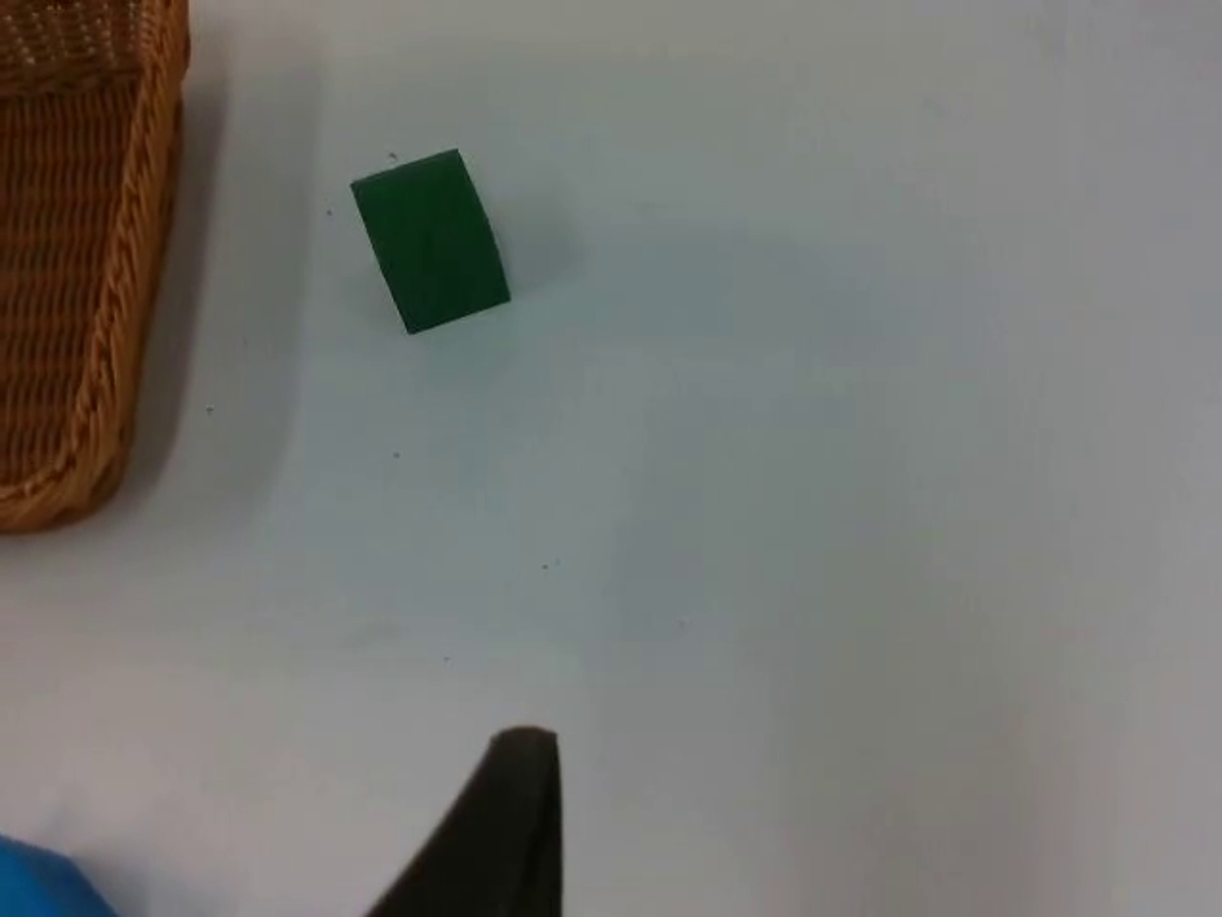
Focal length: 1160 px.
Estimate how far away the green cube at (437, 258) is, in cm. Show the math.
Physical span ≈ 6.7 cm
Endpoints: (406, 165), (458, 317)
Apparent span = sqrt((458 - 406)^2 + (317 - 165)^2) = 161 px
Distance from the camera = focal length * physical span / apparent span = 1160 * 6.7 / 161 = 48.3 cm
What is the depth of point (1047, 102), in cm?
54.8
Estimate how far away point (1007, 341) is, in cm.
49.3
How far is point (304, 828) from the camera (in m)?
0.427
